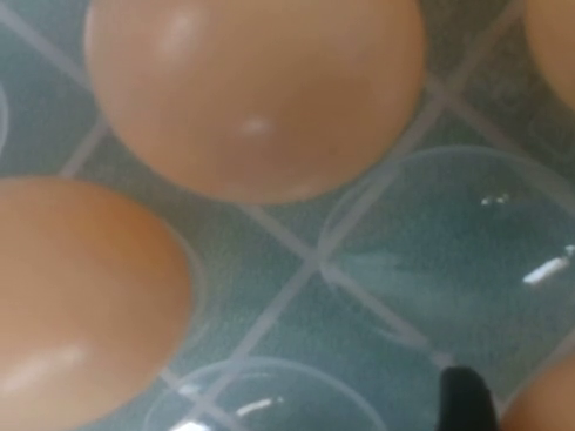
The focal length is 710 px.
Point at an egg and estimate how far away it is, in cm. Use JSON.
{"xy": [97, 289], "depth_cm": 11.0}
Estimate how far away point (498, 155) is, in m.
0.13
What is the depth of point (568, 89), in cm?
10.0
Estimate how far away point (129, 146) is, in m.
0.11
